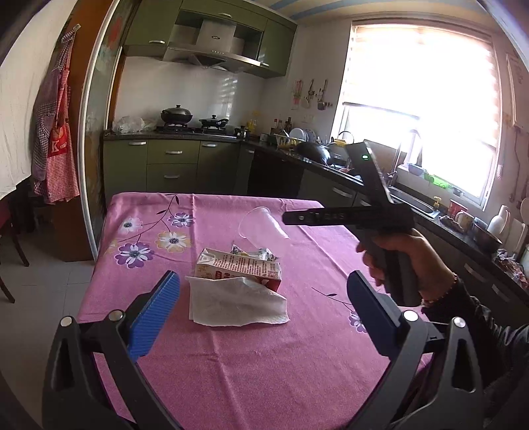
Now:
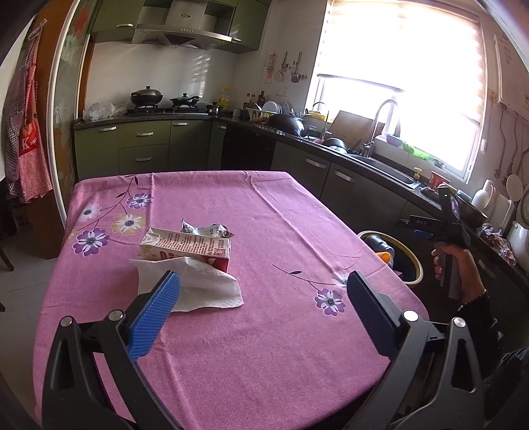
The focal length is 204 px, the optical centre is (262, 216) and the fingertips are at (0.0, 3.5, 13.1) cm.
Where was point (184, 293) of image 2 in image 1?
[236, 310]
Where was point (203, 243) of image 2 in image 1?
[256, 265]
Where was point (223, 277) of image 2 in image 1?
[275, 296]
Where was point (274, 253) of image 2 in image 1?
[312, 277]
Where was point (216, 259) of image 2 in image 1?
[269, 280]
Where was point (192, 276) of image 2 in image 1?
[248, 294]
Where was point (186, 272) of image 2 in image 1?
[242, 290]
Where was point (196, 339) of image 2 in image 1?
[248, 351]
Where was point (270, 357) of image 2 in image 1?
[313, 366]
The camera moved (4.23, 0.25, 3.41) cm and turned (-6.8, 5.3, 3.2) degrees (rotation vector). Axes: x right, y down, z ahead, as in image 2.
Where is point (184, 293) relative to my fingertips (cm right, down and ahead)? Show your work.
Match in image 1: (236, 310)
Lens distortion: too large to triangulate
Depth ≈ 22.1 cm
Right of the camera ≈ -9.4 cm
Down from the camera ≈ 9.3 cm
From the fingertips = (right, down, depth) − fingertips = (-9.4, 9.3, 22.1) − (0.0, 3.5, 13.1) = (-9.4, 5.8, 9.0) cm
Between the fingers? no
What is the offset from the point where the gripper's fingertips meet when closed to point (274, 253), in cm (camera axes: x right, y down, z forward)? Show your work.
Match in image 1: (312, 277)
Lens distortion: too large to triangulate
Depth ≈ 32.7 cm
Right of the camera = (x − centre x) × depth / focal length = (274 − 262) × 32.7 / 204 = 1.9 cm
Down from the camera = (y − centre y) × depth / focal length = (253 − 216) × 32.7 / 204 = 5.9 cm
From the fingertips = (right, down, depth) − fingertips = (1.9, 5.9, 32.7) − (0.0, 3.5, 13.1) = (1.9, 2.4, 19.6) cm
Between the fingers? no
